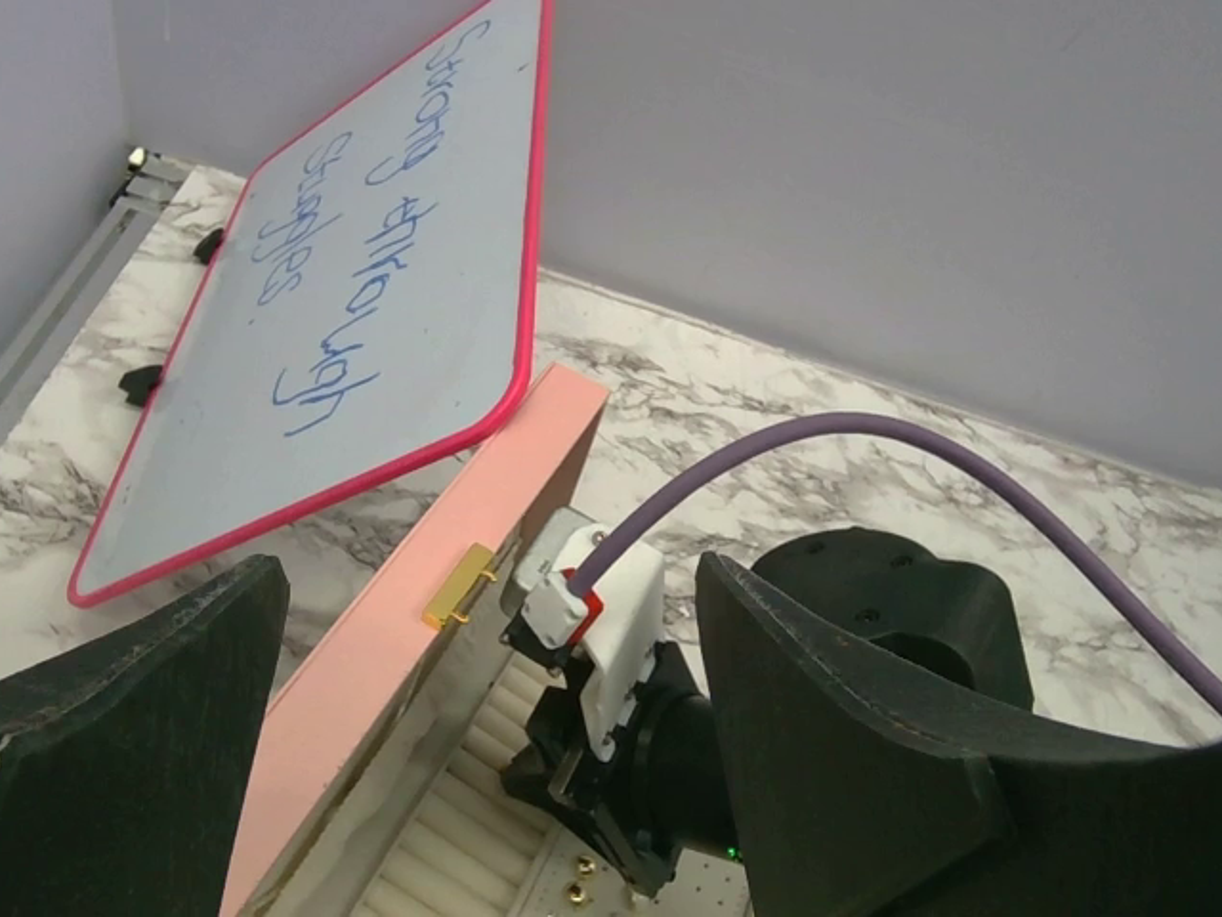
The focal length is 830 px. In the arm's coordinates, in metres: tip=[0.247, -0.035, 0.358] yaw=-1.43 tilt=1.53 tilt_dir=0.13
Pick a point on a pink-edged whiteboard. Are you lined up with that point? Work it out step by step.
Pink-edged whiteboard: at (350, 362)
Spot straight below the gripper: (334, 879)
Error right in the image ≈ -0.030 m
Error up in the image ≈ 0.205 m
Image right, in the arm's axes = (cos(yaw), sin(yaw)) = (cos(-1.43), sin(-1.43)) = (0.140, -0.990)
Image up, in the arm's axes = (-sin(yaw), cos(yaw)) = (0.990, 0.140)
Move = error right · image right + error up · image up = -0.030 · (0.140, -0.990) + 0.205 · (0.990, 0.140) = (0.199, 0.058) m
New position = tip + move = (0.247, -0.035) + (0.199, 0.058) = (0.446, 0.023) m
Length of the move = √(0.199² + 0.058²) = 0.207 m
Lined up (within 0.02 m)? 0.207 ≥ 0.02, so no
